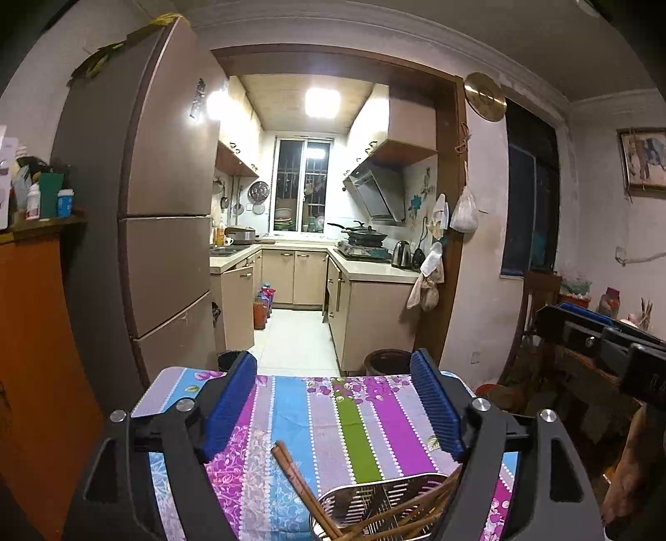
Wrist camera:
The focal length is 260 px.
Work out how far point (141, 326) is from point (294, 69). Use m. 1.598
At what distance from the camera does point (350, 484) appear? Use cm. 30.9
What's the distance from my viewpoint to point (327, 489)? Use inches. 11.7
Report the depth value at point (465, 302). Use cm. 141.1
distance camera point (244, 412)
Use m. 0.448
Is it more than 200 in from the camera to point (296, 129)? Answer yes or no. no
